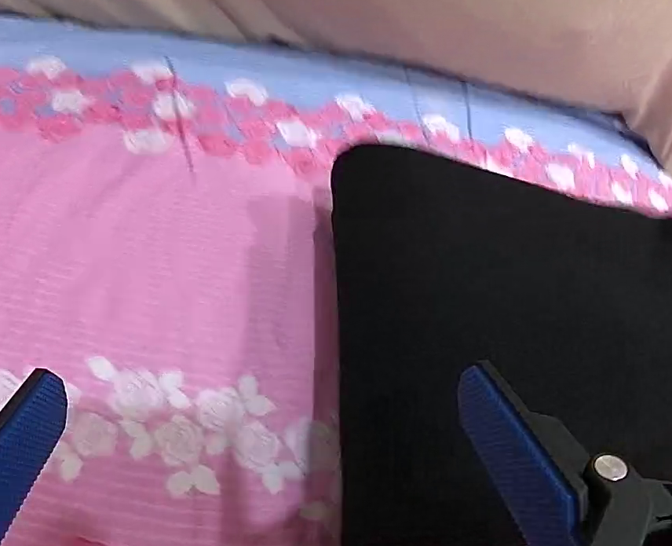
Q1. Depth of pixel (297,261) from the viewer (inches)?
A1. 10.9 inches from the camera.

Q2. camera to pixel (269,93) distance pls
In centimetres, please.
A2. It's roughly 40.5 centimetres from the lens.

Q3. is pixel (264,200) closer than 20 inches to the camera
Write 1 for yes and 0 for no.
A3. 1

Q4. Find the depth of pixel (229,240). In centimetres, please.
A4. Somewhere near 27.3 centimetres.

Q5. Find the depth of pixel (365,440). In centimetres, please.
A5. About 18.6 centimetres.

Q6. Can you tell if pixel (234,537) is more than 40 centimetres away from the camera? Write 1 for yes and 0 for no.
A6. 0

